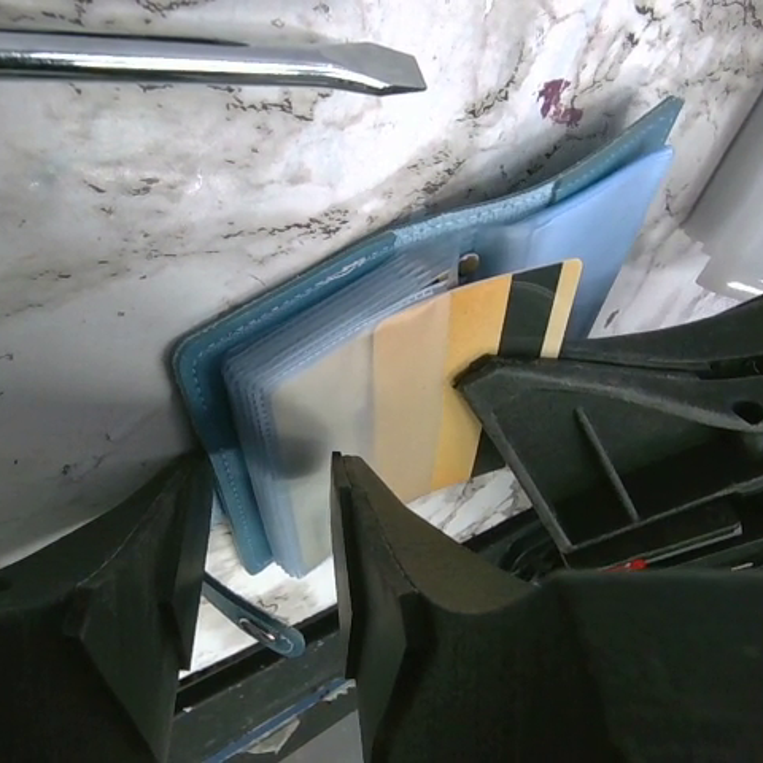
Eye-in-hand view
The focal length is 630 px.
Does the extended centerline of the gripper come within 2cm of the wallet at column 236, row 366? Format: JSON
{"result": false}
